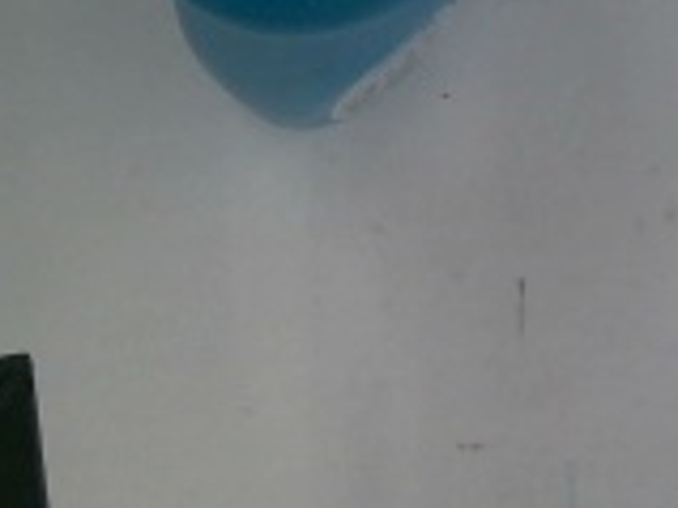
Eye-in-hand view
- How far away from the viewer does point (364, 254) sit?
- Around 24.0 centimetres.
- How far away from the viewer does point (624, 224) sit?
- Around 24.1 centimetres.
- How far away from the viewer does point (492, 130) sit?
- Around 23.9 centimetres.
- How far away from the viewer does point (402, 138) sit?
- Around 23.8 centimetres.
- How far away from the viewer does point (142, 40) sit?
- Around 23.5 centimetres.
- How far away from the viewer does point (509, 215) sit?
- Around 24.0 centimetres.
